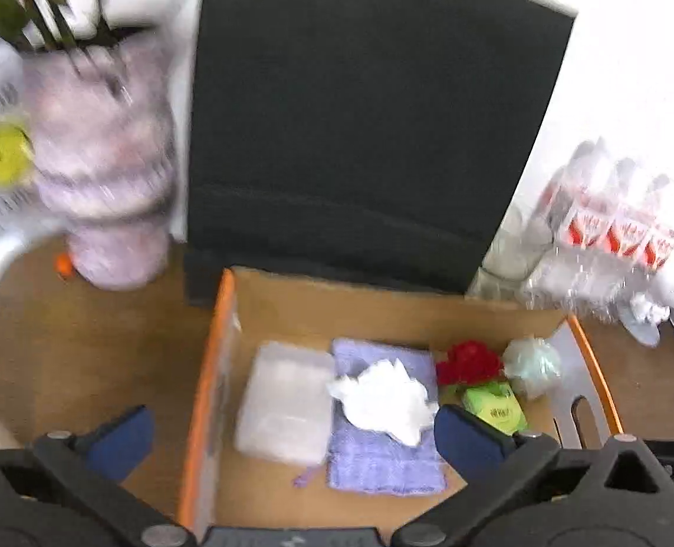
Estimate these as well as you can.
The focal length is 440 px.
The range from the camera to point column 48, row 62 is 0.24 meters.
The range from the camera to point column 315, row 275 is 0.38 meters.
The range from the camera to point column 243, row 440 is 0.29 meters.
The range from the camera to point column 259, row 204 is 0.35 meters.
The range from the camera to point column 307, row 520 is 0.28 meters.
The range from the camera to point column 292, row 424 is 0.29 meters.
